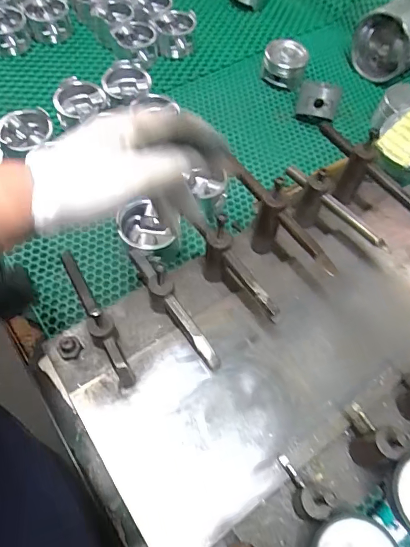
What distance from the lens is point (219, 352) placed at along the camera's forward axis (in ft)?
1.14

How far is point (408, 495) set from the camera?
0.835 feet

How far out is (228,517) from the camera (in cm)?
28.1

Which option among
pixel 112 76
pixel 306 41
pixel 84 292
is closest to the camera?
pixel 84 292

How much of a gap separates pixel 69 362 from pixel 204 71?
2.079ft

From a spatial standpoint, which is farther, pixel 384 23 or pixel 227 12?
pixel 227 12

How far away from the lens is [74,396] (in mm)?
320

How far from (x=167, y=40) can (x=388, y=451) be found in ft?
2.49

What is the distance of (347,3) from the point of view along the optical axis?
0.88 meters

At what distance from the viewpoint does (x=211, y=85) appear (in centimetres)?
74.8

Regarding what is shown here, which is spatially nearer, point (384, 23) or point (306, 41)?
point (384, 23)

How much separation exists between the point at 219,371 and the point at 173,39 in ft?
2.19

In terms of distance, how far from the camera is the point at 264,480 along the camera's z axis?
0.966 feet

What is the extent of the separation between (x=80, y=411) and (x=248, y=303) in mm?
172

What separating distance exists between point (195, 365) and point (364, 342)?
156mm

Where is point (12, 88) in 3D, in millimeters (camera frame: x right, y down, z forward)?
(-339, -325, 698)

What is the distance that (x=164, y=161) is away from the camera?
0.882 feet

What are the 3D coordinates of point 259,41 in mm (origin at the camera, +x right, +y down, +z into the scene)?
(114, -479, 821)

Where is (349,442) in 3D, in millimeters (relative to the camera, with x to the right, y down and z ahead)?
(116, 136, 320)

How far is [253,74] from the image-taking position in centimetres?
75.3

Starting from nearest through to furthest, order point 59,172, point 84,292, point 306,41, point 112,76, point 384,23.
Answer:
point 59,172
point 84,292
point 112,76
point 384,23
point 306,41

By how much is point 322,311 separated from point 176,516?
21.6 cm

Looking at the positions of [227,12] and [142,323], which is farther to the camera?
[227,12]
